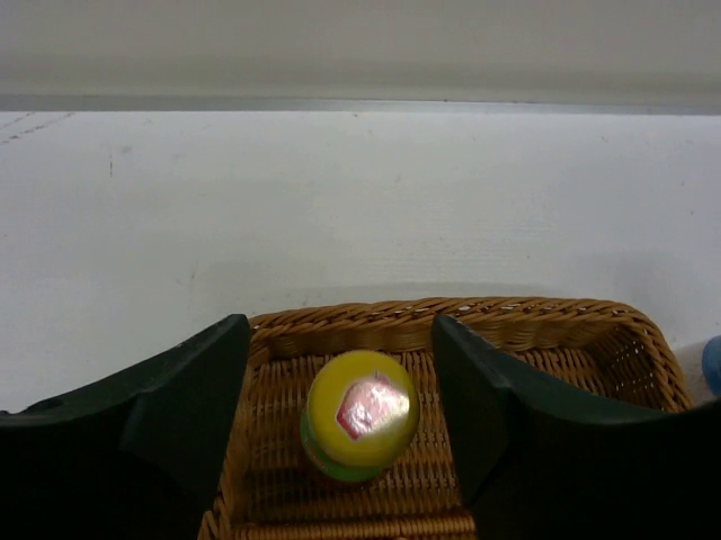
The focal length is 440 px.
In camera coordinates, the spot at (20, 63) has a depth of 40.5cm.
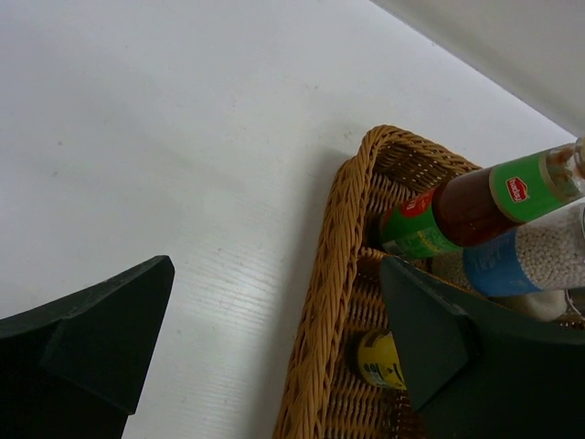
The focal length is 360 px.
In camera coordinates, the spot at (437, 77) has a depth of 45.8cm.
